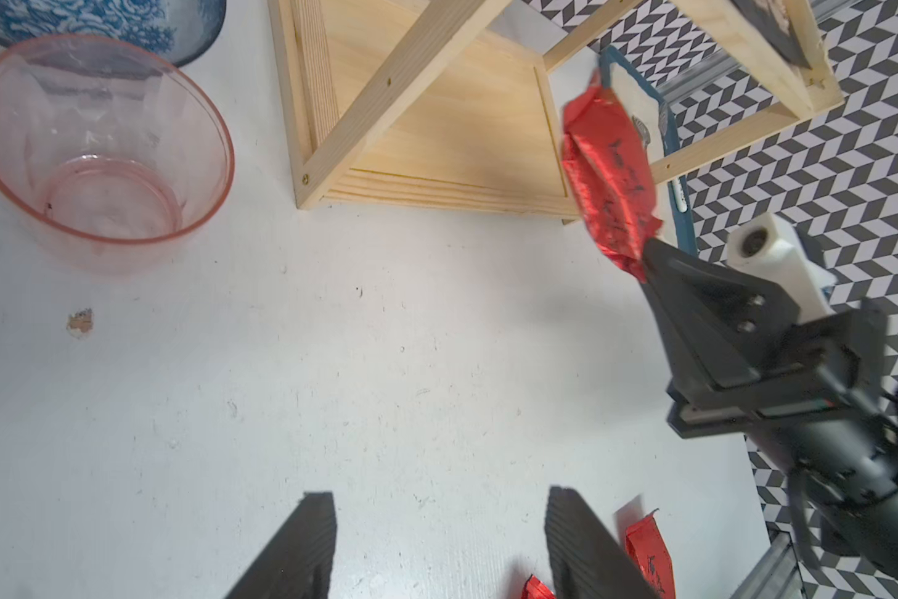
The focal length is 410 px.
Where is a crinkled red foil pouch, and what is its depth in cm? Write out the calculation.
Position in the image: (606, 163)
Edges: (581, 95), (643, 269)
Size in pixels = √((643 − 581)² + (269 − 95)²) = 185 px
Real size ≈ 9.2 cm
Distance = focal length × real size ÷ size in pixels = 410 × 9.2 ÷ 185 = 20.4 cm
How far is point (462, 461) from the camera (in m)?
0.301
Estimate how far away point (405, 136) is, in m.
0.318
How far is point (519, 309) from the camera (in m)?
0.380
